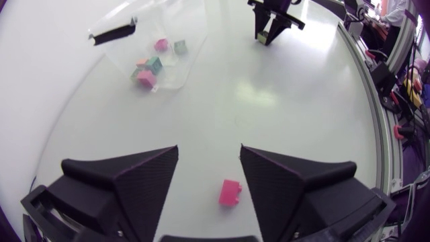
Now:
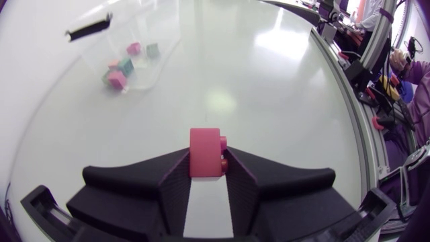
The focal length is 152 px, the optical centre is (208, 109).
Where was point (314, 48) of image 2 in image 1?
[341, 43]
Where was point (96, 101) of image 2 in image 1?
[126, 99]
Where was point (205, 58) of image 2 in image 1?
[233, 54]
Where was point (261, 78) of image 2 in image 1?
[288, 76]
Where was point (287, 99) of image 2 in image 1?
[314, 99]
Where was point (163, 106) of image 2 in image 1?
[193, 104]
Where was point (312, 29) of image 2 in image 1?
[339, 23]
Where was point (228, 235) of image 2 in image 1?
[247, 230]
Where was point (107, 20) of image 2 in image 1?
[132, 25]
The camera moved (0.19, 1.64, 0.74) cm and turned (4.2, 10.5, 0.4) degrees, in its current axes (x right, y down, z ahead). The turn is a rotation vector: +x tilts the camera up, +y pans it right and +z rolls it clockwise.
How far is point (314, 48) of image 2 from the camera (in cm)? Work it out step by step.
In image 1: (341, 43)
Lens distortion: too large to triangulate
Depth ≈ 41.8 cm
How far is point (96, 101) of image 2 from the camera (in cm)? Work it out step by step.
In image 1: (126, 99)
Lens distortion: too large to triangulate
Depth ≈ 27.0 cm
